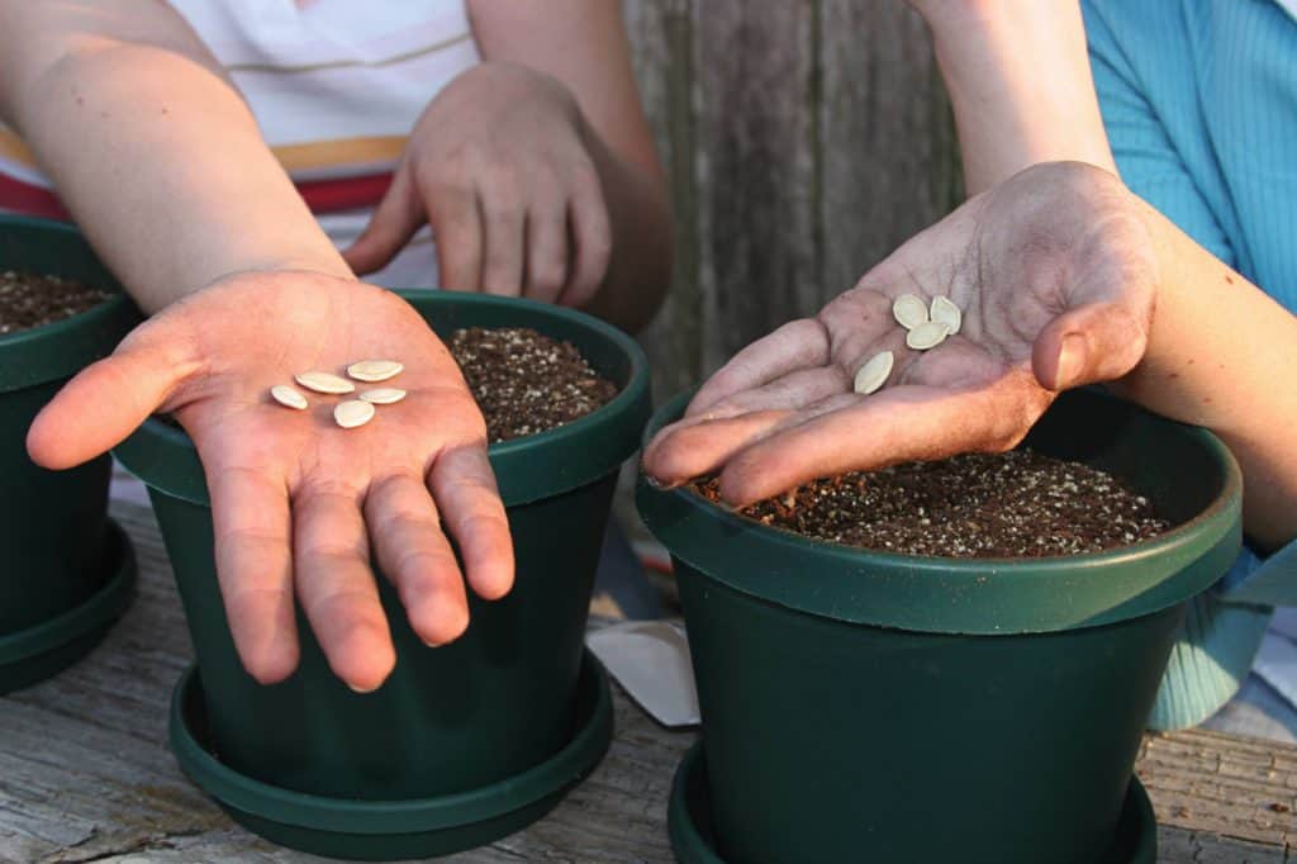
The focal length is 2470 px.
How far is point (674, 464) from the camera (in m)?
0.824
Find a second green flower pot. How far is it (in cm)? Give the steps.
Position in the image: (432, 697)
Edge pixels: (261, 829), (646, 366)
Size in the image = √((646 - 261)² + (829 - 366)²) = 602 px
True size ≈ 22.7 cm
Distance from the camera = focal length · true size / size in the image = 2470 · 22.7 / 602 = 93.1 cm
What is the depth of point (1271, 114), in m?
1.072
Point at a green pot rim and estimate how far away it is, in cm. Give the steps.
Position in the image: (948, 578)
Edge pixels: (671, 556), (1227, 568)
Size in the image = √((1227 - 671)² + (568 - 556)²) = 556 px
True size ≈ 18.1 cm
Distance from the camera = focal length · true size / size in the image = 2470 · 18.1 / 556 = 80.4 cm
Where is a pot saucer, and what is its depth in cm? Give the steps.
Position in the image: (392, 817)
Edge pixels: (209, 794), (598, 763)
Size in the image = √((598 - 209)² + (794 - 763)²) = 390 px
True size ≈ 14.8 cm
Distance from the camera = focal length · true size / size in the image = 2470 · 14.8 / 390 = 93.7 cm
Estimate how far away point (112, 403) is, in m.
0.840
